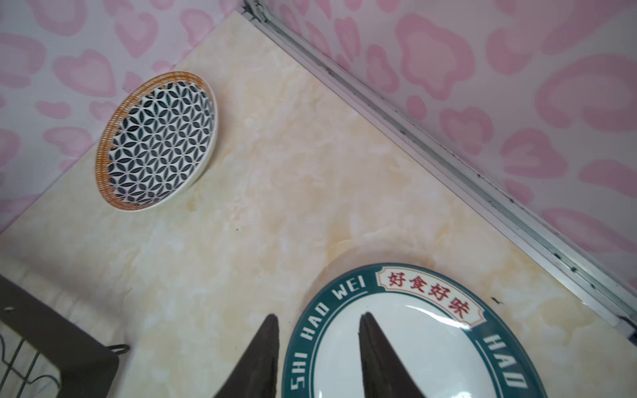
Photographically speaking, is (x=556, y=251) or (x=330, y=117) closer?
(x=556, y=251)

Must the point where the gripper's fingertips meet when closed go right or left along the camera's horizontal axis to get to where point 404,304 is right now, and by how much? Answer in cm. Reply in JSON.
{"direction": "right", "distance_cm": 8.4}

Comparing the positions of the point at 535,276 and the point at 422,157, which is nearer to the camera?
the point at 535,276

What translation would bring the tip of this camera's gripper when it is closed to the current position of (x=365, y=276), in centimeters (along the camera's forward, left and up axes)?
(12.0, -4.8, -1.8)

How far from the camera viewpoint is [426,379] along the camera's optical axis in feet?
0.636

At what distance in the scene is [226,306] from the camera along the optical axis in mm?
259

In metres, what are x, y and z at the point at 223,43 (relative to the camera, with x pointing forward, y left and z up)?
(0.382, 0.158, 0.251)

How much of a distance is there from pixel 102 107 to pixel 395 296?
554 mm

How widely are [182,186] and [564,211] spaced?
39.8 cm

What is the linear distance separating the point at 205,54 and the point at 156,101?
0.377ft

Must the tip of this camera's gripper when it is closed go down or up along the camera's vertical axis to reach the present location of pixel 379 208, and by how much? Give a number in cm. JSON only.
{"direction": "up", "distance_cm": 4.2}

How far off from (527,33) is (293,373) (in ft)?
1.012

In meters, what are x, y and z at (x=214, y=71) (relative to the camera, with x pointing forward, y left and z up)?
(0.370, 0.169, 0.200)

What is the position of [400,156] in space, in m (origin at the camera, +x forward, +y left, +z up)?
(0.259, -0.099, 0.048)

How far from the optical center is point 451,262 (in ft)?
0.714

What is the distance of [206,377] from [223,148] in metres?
0.263

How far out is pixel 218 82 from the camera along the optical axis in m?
0.360

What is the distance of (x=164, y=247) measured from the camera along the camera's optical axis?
0.300 m

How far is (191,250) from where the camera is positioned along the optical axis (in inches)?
11.40

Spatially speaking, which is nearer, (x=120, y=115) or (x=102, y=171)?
(x=102, y=171)

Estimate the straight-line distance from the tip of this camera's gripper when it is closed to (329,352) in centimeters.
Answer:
15.8

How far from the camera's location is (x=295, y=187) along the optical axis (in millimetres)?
280

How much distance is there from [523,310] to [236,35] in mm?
509

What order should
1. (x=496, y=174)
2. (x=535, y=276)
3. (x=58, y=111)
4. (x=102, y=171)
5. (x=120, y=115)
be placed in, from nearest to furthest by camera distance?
1. (x=535, y=276)
2. (x=496, y=174)
3. (x=102, y=171)
4. (x=120, y=115)
5. (x=58, y=111)

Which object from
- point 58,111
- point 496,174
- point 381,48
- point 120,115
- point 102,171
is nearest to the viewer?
point 496,174

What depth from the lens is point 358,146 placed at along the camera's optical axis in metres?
0.275

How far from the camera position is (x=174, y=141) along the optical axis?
33.8cm
